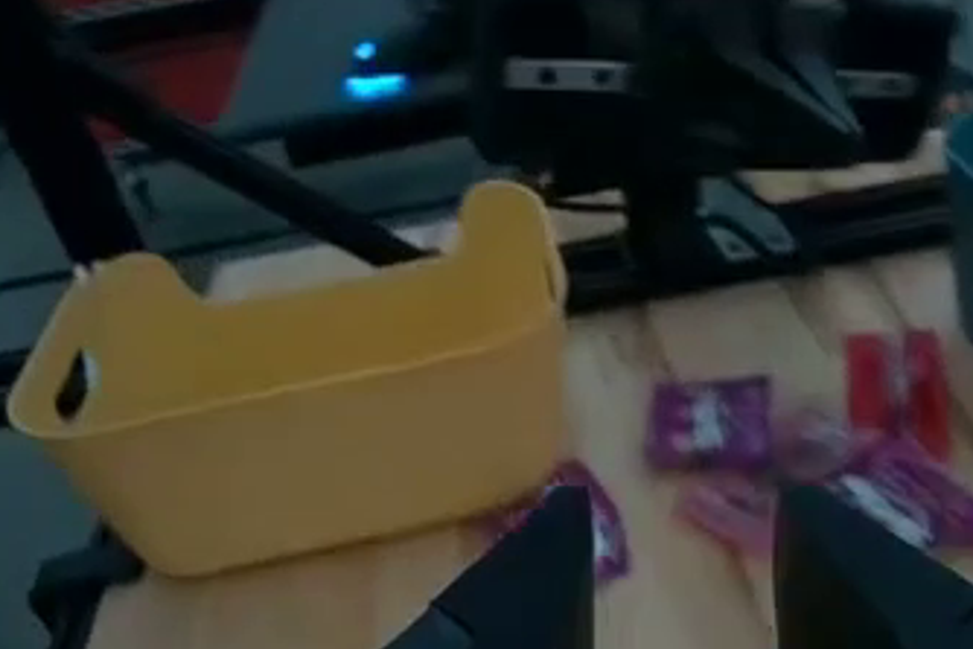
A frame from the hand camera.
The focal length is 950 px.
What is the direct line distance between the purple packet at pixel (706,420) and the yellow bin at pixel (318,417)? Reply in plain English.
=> They're about 0.215 metres apart.
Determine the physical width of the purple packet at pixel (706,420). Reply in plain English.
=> 0.068 metres or so.
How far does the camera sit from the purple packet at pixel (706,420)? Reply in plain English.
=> It's roughly 0.533 metres from the lens.
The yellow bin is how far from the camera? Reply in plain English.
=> I'd say 0.435 metres.
